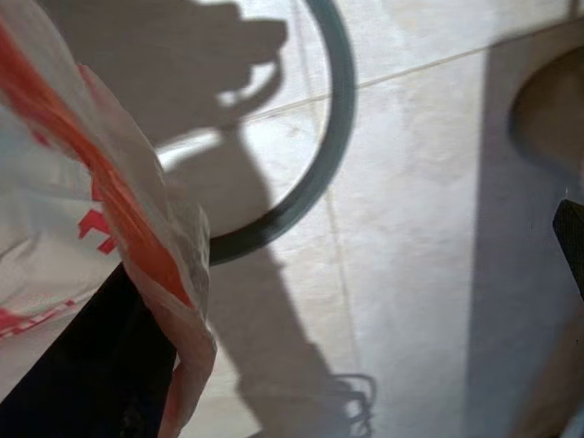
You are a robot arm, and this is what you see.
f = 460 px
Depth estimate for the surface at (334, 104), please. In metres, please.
About 0.387 m.

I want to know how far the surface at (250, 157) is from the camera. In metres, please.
Estimated at 0.386 m.

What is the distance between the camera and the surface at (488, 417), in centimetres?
I'd estimate 77.6 cm.

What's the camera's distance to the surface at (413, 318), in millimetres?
Around 569 mm.

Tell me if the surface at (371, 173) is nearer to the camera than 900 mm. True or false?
True.

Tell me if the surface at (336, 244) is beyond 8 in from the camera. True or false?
True.

